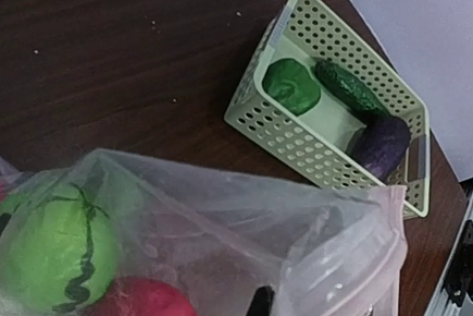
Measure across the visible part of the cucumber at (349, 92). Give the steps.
Physical span: about 4.3 cm
Edge pixels: (342, 101), (360, 79)
Span in pixels = sqrt((360 - 342)^2 + (101 - 79)^2) = 28 px
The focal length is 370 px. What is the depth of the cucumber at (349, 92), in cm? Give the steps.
Distance from the camera = focal length * physical span / span in pixels = 370 * 4.3 / 28 = 56.8 cm
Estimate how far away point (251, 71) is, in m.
0.399
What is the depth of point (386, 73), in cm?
54.0
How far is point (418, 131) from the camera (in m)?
0.550
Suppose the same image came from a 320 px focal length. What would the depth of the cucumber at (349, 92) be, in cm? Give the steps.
Distance from the camera = focal length * physical span / span in pixels = 320 * 4.3 / 28 = 49.1 cm
